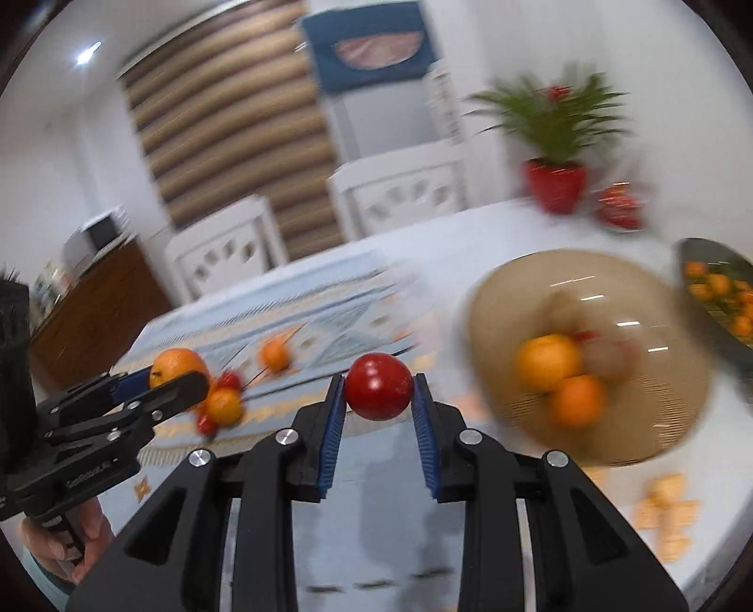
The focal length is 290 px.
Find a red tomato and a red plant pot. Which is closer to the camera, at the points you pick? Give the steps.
Red tomato: at (379, 385), depth ~ 11.0 cm
Red plant pot: at (556, 188), depth ~ 49.3 cm
Comparison: 11.0 < 49.3
Answer: red tomato
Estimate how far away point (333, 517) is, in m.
0.20
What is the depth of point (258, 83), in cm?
127.4
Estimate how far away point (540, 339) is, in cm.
24.5
